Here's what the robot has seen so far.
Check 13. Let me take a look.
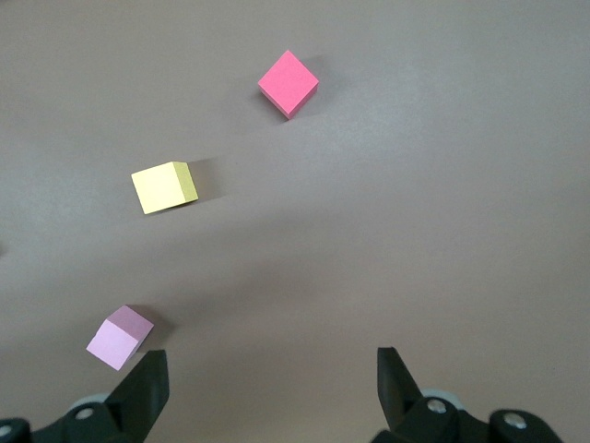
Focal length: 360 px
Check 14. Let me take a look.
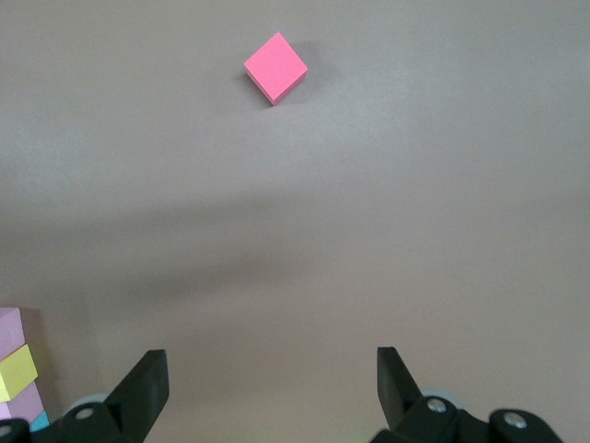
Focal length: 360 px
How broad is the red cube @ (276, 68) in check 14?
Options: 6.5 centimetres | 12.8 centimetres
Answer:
6.5 centimetres
